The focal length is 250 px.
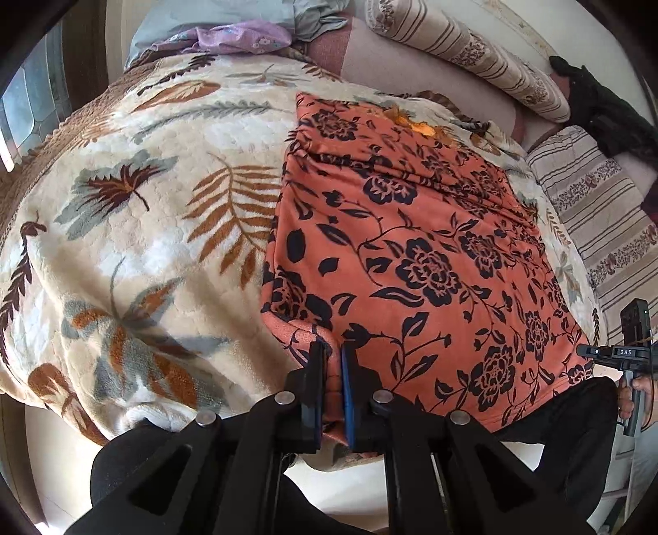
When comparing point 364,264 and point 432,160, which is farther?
point 432,160

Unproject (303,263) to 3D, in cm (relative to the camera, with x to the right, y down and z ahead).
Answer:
(-1.9, -1.5, 19.4)

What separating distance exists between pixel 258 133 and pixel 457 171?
0.313 meters

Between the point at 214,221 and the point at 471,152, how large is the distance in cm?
50.4

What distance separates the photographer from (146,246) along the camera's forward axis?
0.164 m

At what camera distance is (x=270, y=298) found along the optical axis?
0.167m

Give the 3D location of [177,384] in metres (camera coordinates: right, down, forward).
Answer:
(-0.094, 0.064, 0.128)

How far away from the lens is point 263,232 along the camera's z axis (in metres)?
0.202

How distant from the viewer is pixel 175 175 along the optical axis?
20.7 centimetres

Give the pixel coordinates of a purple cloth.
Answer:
(238, 39)

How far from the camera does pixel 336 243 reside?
0.698 feet

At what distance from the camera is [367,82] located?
509 millimetres

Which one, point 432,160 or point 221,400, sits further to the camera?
point 432,160

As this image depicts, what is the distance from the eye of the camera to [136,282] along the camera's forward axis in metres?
0.148

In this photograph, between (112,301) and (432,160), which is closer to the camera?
(112,301)

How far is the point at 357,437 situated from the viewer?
0.212 feet

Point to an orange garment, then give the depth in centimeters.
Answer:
[411,255], 22.9 centimeters

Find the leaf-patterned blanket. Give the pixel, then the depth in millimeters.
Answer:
(144, 214), 177 millimeters

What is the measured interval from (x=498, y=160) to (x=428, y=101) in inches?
9.93

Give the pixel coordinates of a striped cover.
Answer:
[596,222]

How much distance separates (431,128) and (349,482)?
0.812m
